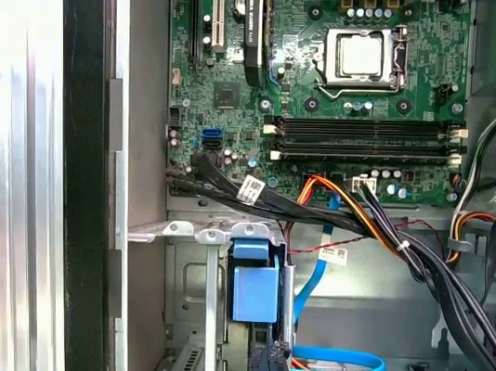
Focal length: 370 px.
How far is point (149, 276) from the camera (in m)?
0.28
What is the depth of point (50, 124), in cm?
33.8
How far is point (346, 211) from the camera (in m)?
0.27
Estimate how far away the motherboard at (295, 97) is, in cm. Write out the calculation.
Physical span ≈ 24.3 cm
Opposite edges: (169, 95), (464, 101)
Span in pixels = √((464 - 169)² + (101 - 95)²) = 295 px
Depth = focal length · physical span / span in pixels = 370 · 24.3 / 295 = 30.5 cm
